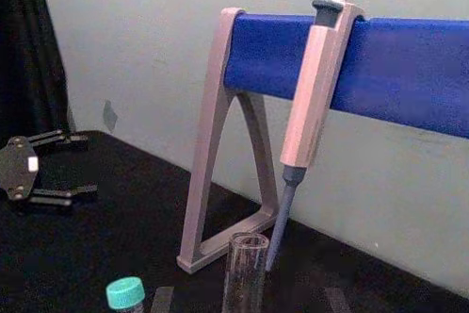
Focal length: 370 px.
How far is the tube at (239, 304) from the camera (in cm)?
16.0
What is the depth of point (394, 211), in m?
0.413
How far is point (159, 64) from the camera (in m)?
0.635
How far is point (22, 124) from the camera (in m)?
0.954
